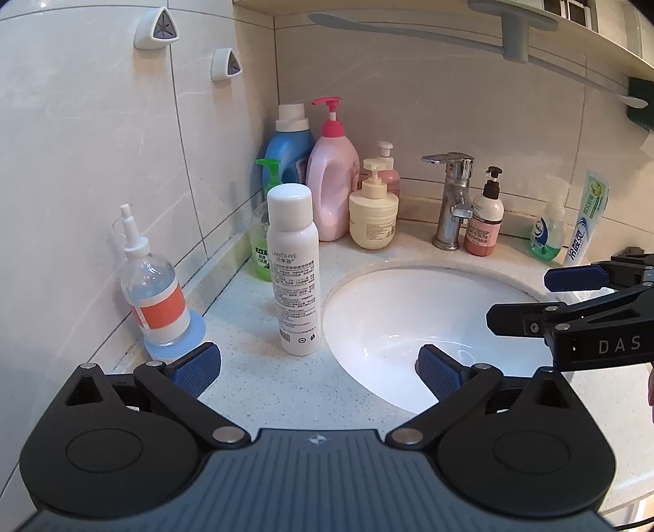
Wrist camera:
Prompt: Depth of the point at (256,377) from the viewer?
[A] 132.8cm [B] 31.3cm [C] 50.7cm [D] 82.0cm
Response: B

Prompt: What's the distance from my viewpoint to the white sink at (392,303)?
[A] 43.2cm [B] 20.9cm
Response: A

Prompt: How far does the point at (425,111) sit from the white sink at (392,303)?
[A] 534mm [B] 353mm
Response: B

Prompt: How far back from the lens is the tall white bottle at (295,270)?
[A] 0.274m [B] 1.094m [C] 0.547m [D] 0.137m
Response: A

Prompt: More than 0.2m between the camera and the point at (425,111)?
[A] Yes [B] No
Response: A

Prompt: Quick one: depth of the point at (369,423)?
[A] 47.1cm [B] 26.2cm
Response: B

